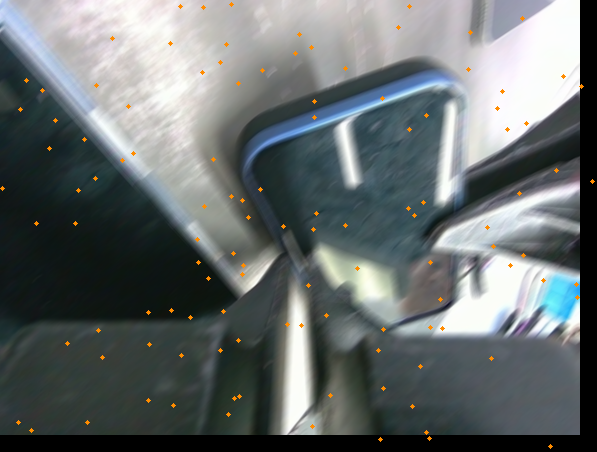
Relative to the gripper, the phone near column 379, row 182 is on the right.
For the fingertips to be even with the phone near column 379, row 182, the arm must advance 0.4 inches.
